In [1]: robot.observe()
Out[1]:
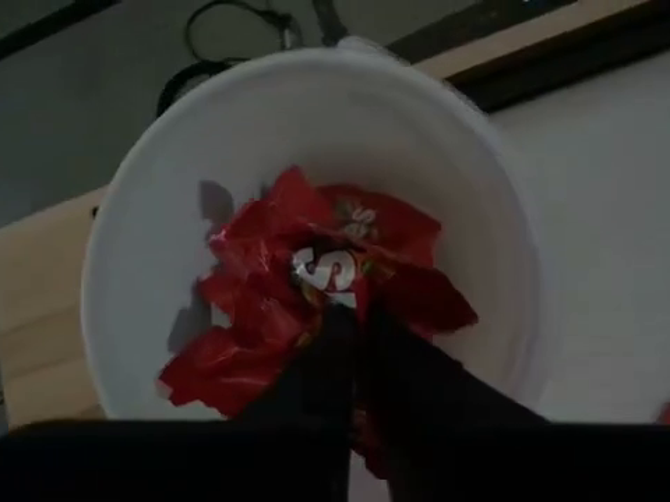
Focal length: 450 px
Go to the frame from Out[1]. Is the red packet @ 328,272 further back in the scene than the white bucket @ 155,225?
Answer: No.
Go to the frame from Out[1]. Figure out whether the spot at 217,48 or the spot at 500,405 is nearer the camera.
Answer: In the comparison between the spot at 500,405 and the spot at 217,48, the closer to the camera is the spot at 500,405.
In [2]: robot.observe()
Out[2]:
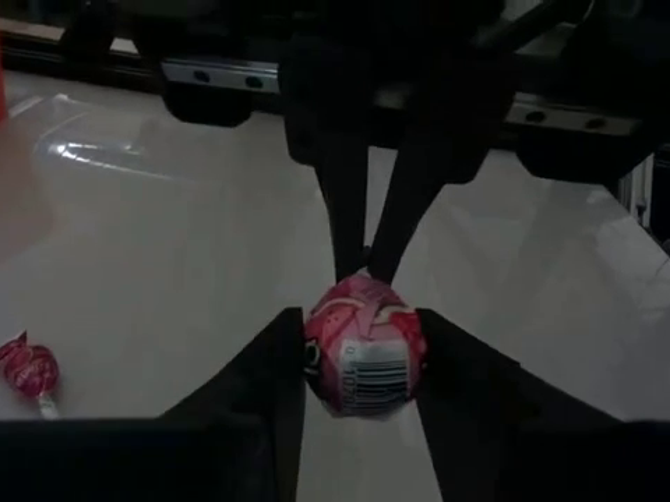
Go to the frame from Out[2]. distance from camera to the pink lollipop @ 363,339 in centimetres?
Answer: The z-distance from the camera to the pink lollipop @ 363,339 is 8.5 cm.
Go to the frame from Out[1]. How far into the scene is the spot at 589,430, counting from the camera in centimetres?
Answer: The camera sees the spot at 589,430 at a depth of 3.6 cm.
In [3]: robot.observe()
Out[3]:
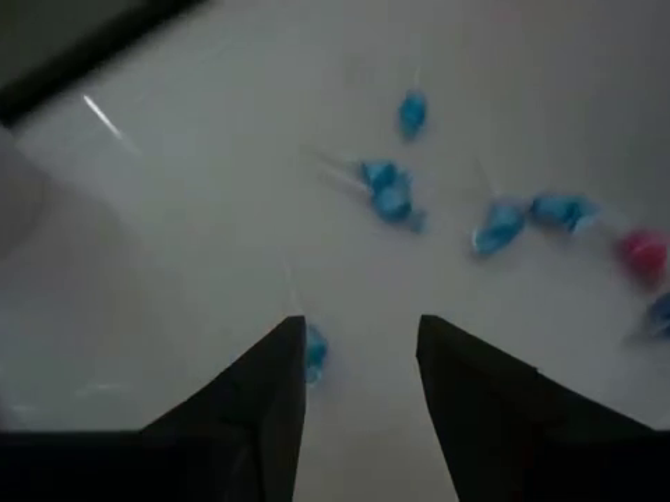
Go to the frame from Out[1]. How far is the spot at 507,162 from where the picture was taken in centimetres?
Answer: The z-distance from the camera to the spot at 507,162 is 12.6 cm.
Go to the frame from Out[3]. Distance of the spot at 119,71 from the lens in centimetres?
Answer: The distance between the lens and the spot at 119,71 is 39.0 cm.
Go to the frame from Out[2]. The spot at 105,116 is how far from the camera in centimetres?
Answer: The spot at 105,116 is at a depth of 42.1 cm.
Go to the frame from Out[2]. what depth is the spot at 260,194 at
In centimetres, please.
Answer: The photo places the spot at 260,194 at a depth of 35.5 cm.
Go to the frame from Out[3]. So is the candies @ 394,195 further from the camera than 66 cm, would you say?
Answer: No.
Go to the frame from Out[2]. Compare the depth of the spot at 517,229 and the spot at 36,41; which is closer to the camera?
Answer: In the depth comparison of the spot at 517,229 and the spot at 36,41, the closer one is the spot at 517,229.
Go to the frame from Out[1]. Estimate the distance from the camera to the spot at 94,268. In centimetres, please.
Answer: The camera is separated from the spot at 94,268 by 15.2 cm.
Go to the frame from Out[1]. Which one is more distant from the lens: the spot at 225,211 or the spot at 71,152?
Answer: Out of the spot at 225,211 and the spot at 71,152, the one further from the camera is the spot at 71,152.
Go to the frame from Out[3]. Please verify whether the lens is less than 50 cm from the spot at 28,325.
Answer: Yes.
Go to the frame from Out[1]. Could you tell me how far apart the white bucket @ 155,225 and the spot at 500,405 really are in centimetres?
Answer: Taking depth into account, the white bucket @ 155,225 and the spot at 500,405 are 13.7 cm apart.
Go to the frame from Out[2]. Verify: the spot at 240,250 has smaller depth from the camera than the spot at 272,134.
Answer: Yes.
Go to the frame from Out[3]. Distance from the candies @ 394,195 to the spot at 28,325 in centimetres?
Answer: Measured in 3D, the distance from the spot at 28,325 to the candies @ 394,195 is 26.4 cm.
